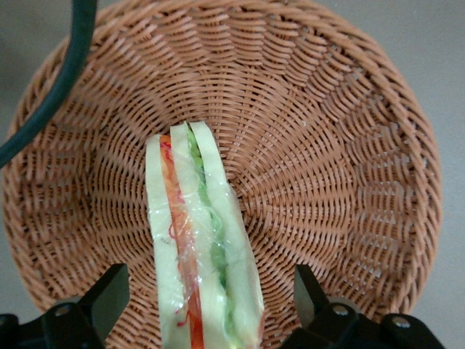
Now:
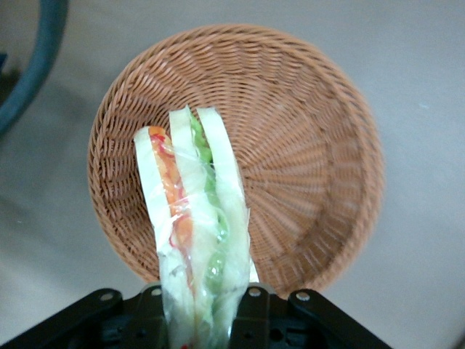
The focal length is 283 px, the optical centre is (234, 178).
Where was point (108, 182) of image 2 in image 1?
[35, 186]
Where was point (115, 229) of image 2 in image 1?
[33, 258]
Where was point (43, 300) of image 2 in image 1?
out of view
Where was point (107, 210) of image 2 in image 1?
[25, 229]
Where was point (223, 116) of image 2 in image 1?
[223, 122]
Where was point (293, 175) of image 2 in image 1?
[304, 218]
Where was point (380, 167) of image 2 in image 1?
[436, 233]
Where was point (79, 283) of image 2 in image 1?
out of view
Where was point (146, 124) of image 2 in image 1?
[111, 113]
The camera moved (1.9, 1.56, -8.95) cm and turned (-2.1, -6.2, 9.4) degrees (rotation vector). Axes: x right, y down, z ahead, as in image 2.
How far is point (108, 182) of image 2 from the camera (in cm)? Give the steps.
Match in image 1: (35, 186)
Lens distortion: small
With the camera's turn undone = (35, 186) rotated by (2.1, 6.2, -9.4) degrees = (81, 203)
Disparity in x = 81 - 108 = -27 px
Pixels from centre = 81 - 234 = -153 px
Depth = (focal length * move right - pixels from centre * move ahead) / disparity = (283 * 1.9 - (-153) * (-8.95)) / (-27) = (537.7 - 1369.35) / (-27) = -831.65 / (-27) = 30.8 cm
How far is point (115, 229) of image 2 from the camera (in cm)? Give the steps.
Match in image 1: (33, 258)
Lens distortion: small
With the camera's turn undone = (33, 258) rotated by (2.1, 6.2, -9.4) degrees = (91, 269)
Disparity in y = 269 - 229 = 40 px
Pixels from centre = 269 - 178 = 91 px
Depth = (focal length * move down - pixels from centre * move ahead) / disparity = (283 * 1.56 - 91 * (-8.95)) / 40 = (441.48 - (-814.45)) / 40 = 1255.93 / 40 = 31.4 cm
